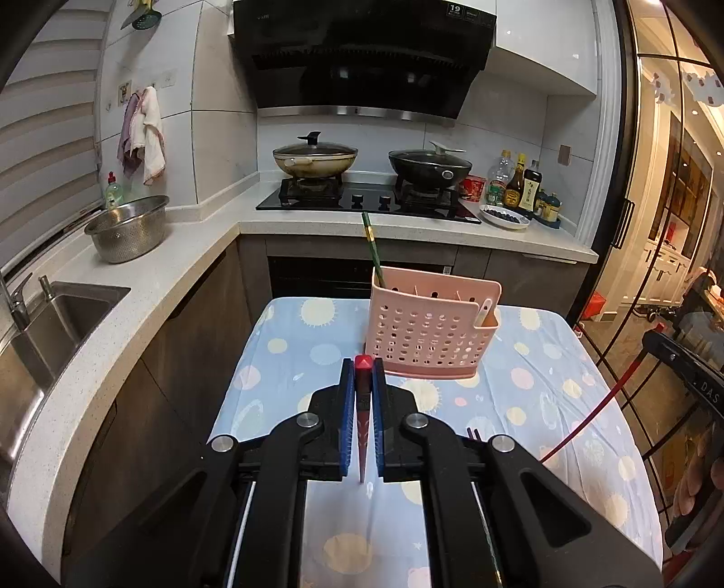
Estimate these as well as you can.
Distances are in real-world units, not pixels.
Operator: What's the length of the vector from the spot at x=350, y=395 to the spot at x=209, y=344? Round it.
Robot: about 0.67 metres
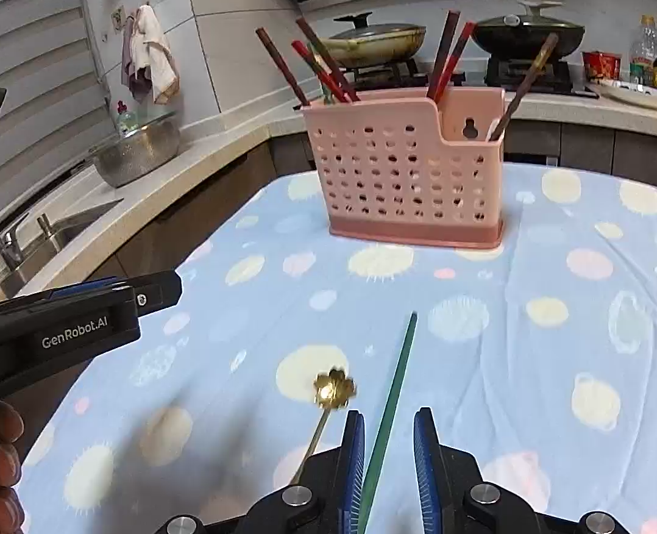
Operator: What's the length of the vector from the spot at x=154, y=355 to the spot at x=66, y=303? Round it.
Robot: about 0.25 metres
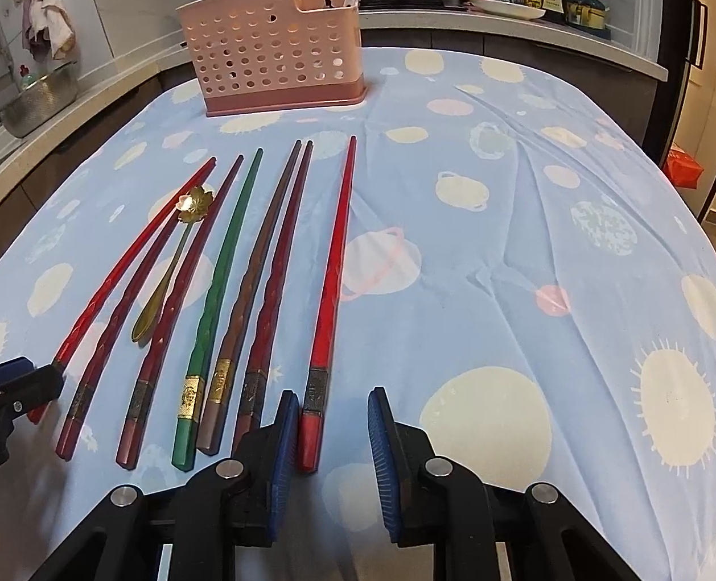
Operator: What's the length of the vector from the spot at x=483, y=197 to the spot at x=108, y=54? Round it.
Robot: about 1.04 metres
